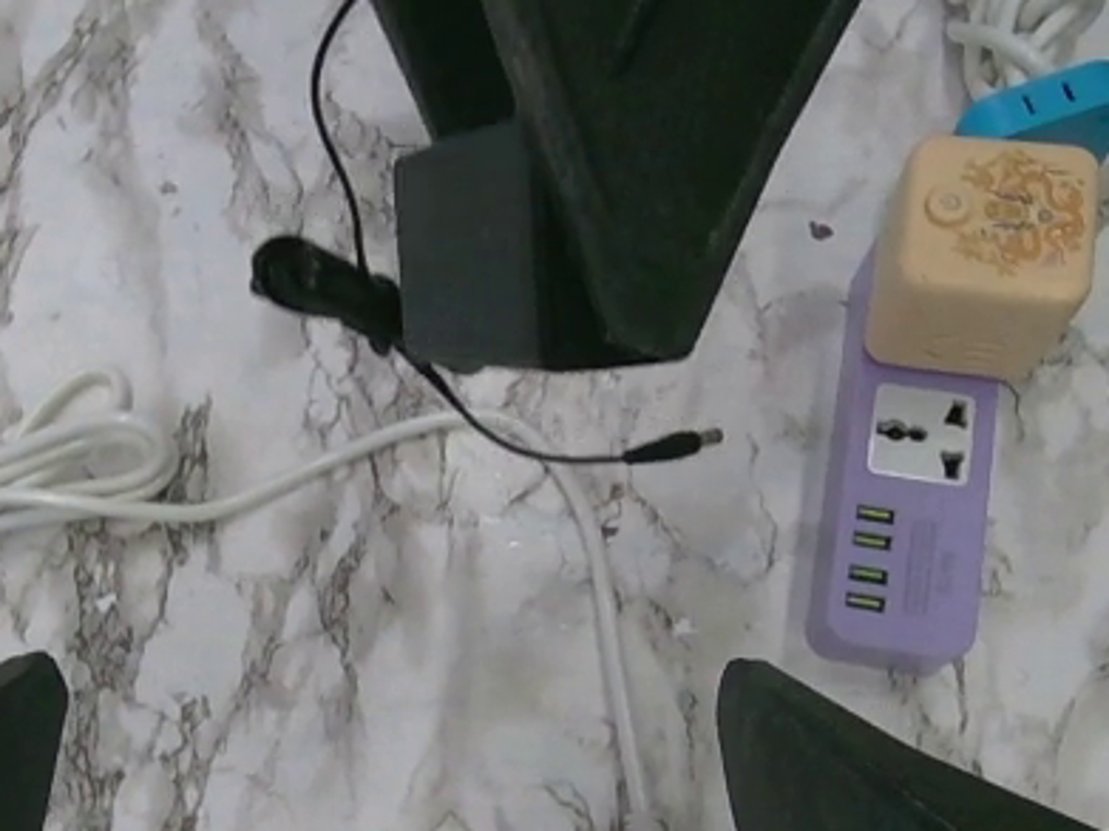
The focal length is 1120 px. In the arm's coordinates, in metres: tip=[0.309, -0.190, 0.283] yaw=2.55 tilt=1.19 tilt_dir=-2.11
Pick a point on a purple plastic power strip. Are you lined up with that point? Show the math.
Purple plastic power strip: pixel (897, 577)
Where the gripper would land, going straight down: (528, 826)
Error right in the picture ≈ 0.130 m
Error up in the picture ≈ 0.078 m
Picture right, in the arm's axes = (cos(yaw), sin(yaw)) = (cos(2.55), sin(2.55)) = (-0.830, 0.558)
Picture up, in the arm's axes = (-sin(yaw), cos(yaw)) = (-0.558, -0.830)
Move = error right × picture right + error up × picture up = 0.130 × (-0.830, 0.558) + 0.078 × (-0.558, -0.830) = (-0.151, 0.008) m
Target = tip + move = (0.309, -0.190) + (-0.151, 0.008) = (0.158, -0.182) m
Length of the move = √((-0.151)² + 0.008²) = 0.151 m
Lined up (within 0.02 m)? 0.151 ≥ 0.02, so no
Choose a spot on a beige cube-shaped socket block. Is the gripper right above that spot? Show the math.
Beige cube-shaped socket block: pixel (985, 256)
Where the gripper would land, going straight down: (528, 826)
Error right in the picture ≈ 0.151 m
Error up in the picture ≈ 0.159 m
Picture right, in the arm's axes = (cos(yaw), sin(yaw)) = (cos(2.55), sin(2.55)) = (-0.830, 0.558)
Picture up, in the arm's axes = (-sin(yaw), cos(yaw)) = (-0.558, -0.830)
Move = error right × picture right + error up × picture up = 0.151 × (-0.830, 0.558) + 0.159 × (-0.558, -0.830) = (-0.214, -0.048) m
Target = tip + move = (0.309, -0.190) + (-0.214, -0.048) = (0.095, -0.238) m
Length of the move = √((-0.214)² + (-0.048)²) = 0.219 m
Lined up (within 0.02 m)? 0.219 ≥ 0.02, so no
